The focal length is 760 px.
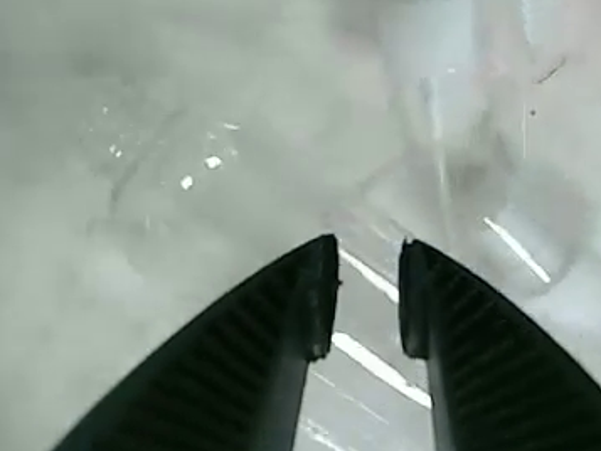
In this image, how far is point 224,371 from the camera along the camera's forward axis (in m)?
0.105

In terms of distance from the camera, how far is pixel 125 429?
9.5cm

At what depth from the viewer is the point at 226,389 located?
102 millimetres

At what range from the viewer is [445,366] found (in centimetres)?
10.6

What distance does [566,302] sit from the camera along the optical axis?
206mm

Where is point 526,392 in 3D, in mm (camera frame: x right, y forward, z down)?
(29, 98, 22)

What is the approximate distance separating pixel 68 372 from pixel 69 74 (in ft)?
0.244

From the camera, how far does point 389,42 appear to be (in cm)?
18.8

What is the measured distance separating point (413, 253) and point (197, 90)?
3.15 inches

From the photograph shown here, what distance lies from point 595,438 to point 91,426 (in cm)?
6.0

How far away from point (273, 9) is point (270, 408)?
11.2 cm

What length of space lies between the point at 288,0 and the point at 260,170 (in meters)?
0.042

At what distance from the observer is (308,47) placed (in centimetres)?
18.6

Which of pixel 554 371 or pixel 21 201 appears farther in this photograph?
pixel 21 201

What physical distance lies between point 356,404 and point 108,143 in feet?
0.309

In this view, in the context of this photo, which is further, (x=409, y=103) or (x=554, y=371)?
(x=409, y=103)

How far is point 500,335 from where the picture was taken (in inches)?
4.33

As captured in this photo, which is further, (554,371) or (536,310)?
(536,310)

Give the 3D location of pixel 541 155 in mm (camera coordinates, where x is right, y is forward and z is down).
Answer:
(65, 197, -19)

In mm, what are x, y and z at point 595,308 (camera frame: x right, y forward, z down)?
(83, 208, 24)

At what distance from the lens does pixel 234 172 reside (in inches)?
7.59
